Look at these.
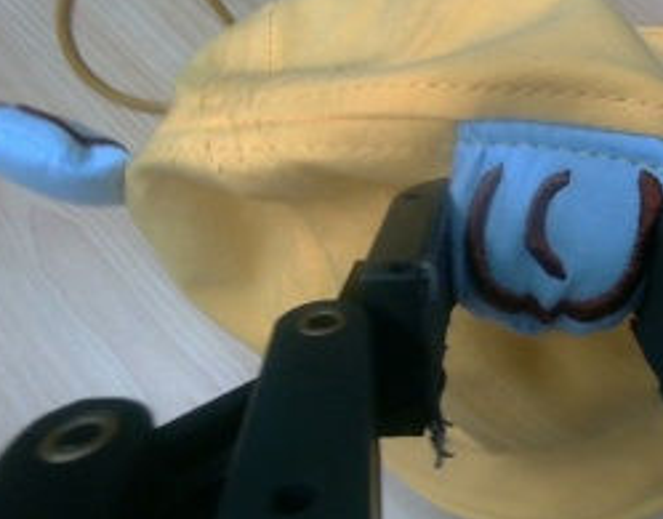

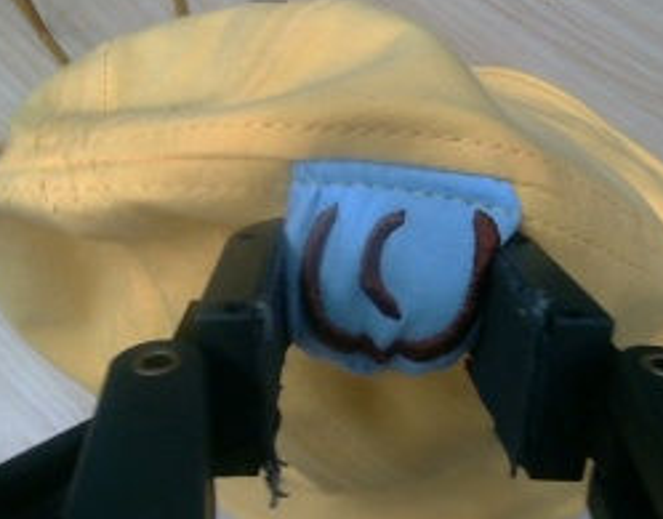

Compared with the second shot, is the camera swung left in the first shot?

yes

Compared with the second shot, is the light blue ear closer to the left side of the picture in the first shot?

no

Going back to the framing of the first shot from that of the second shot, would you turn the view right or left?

left

